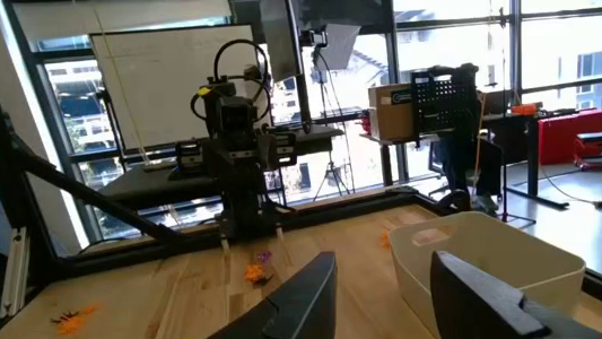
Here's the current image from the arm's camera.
Taken left-right from the claw, the white bin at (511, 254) is located 7.0 inches to the right.
The gripper's remaining advance to be level with the white bin is 11.5 inches.
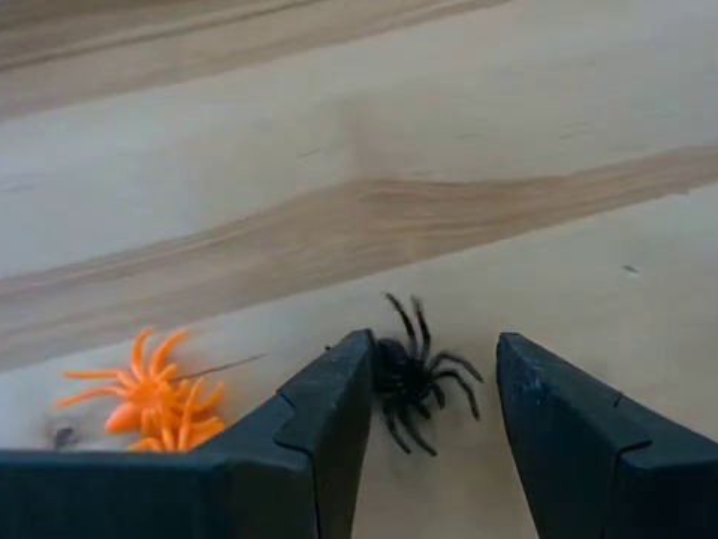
Taken left-right from the claw, the orange spider at (147, 391) is located 2.5 inches to the left.
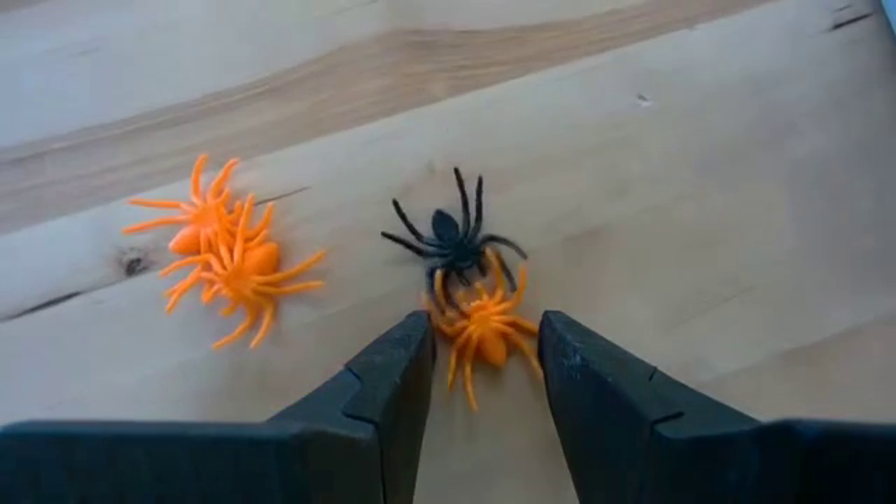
Taken left-right from the claw, the tiny black plastic spider at (455, 245) is located 0.4 inches to the left.
